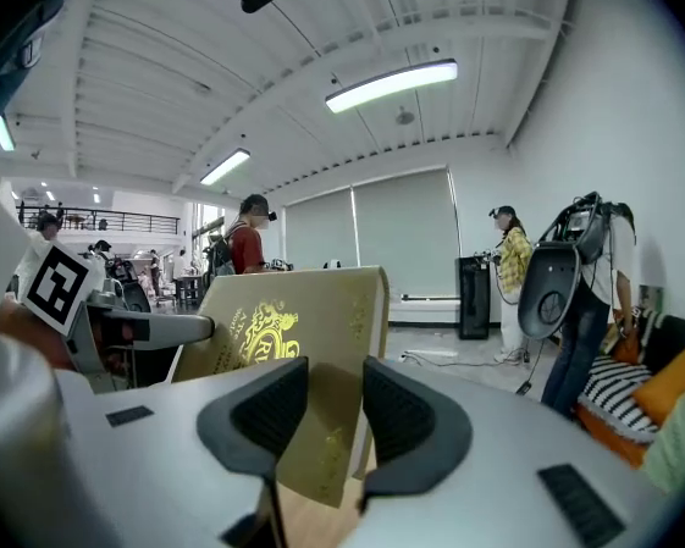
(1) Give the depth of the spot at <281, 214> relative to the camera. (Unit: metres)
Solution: Maybe 4.040 metres.
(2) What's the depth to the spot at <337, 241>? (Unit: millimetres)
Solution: 3574 millimetres, roughly.
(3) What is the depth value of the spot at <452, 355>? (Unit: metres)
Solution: I'd estimate 1.729 metres.
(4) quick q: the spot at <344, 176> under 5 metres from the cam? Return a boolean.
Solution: True
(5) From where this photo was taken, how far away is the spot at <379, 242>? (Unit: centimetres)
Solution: 322.0 centimetres from the camera.
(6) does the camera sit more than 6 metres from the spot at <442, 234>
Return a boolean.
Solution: False
